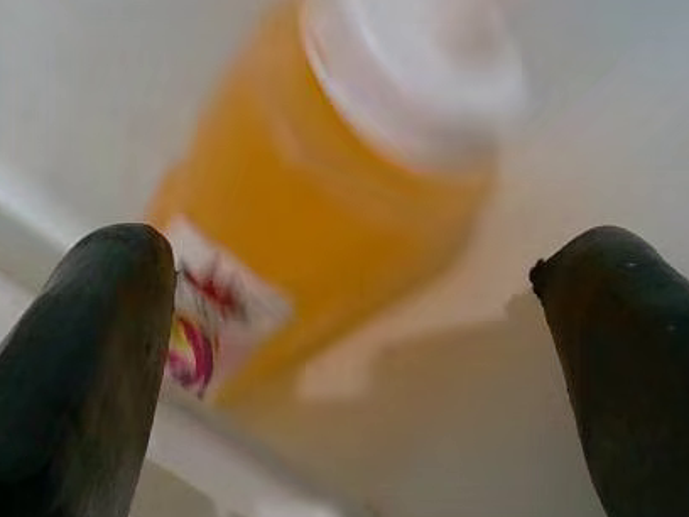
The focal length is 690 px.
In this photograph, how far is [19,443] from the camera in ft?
0.19

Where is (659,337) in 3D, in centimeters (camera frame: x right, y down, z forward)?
(3.3, 0.8, 7.4)

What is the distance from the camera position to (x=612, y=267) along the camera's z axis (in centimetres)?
8.6

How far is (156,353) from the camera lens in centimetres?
9.2

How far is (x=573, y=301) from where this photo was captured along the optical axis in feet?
0.30

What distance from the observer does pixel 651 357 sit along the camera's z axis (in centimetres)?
7.6

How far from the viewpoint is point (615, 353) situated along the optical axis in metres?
0.08

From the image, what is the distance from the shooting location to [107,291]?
0.07 meters

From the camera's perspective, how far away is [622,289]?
81mm

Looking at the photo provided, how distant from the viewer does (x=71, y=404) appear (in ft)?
0.20
